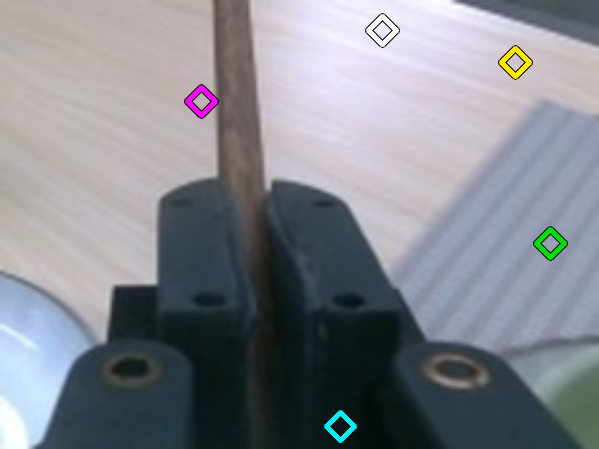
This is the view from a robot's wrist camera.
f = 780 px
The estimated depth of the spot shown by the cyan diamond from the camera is 8 cm.
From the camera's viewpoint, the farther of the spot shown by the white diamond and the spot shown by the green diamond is the spot shown by the white diamond.
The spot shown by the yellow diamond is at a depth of 49 cm.
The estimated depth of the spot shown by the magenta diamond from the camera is 45 cm.
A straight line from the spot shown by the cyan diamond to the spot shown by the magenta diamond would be 39 cm long.
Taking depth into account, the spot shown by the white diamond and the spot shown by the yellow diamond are 8 cm apart.
